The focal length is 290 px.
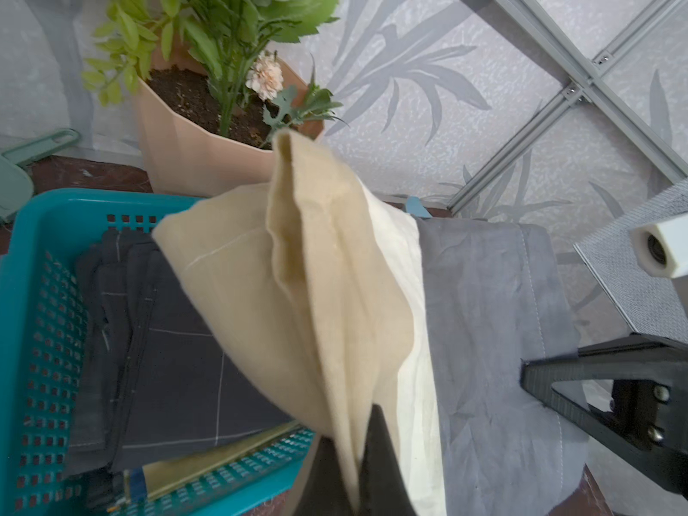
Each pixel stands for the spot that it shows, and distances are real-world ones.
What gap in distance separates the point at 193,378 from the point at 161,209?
0.15m

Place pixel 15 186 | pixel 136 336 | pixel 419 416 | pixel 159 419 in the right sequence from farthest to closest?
pixel 15 186
pixel 136 336
pixel 159 419
pixel 419 416

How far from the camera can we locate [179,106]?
0.33 meters

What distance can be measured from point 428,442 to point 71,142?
51.4 centimetres

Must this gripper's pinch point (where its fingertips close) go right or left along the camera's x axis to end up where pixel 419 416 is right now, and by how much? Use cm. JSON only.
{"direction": "right", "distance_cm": 3.5}

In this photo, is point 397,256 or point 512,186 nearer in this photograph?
point 397,256

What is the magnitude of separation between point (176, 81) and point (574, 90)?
0.73 metres

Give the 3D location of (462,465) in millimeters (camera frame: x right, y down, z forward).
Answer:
(64, 105, 155)

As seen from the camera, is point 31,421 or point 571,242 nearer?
point 31,421

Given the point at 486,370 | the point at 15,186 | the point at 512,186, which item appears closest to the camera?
the point at 486,370

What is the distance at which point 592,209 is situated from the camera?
23.06 inches

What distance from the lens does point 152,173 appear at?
12.49 inches

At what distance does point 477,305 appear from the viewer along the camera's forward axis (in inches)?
7.48

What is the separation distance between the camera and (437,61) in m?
0.47

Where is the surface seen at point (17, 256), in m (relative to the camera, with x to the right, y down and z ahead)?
(-0.232, -0.001, 0.216)

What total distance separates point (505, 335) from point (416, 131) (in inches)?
19.36

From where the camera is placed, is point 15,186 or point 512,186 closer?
point 15,186

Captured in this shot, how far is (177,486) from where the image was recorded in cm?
22.9

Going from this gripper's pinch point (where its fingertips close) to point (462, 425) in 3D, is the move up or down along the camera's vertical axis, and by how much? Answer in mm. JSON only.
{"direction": "down", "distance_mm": 40}

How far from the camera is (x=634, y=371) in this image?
0.15m

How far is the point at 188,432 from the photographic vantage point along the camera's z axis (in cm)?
24.0

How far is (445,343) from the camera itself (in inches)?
6.82

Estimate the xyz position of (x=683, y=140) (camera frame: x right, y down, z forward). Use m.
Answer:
(0.591, -0.191, 0.474)

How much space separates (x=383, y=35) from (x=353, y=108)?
0.11 metres

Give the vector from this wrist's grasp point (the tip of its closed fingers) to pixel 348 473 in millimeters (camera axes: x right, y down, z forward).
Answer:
(-3, -5, -31)

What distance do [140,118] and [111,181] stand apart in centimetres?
16.6

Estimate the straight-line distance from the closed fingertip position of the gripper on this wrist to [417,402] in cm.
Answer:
6.9
